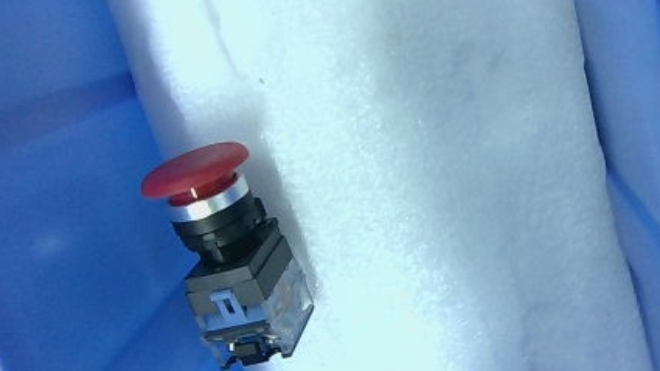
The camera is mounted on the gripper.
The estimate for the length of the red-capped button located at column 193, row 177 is 37 millimetres.
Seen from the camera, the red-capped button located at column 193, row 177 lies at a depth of 242 millimetres.
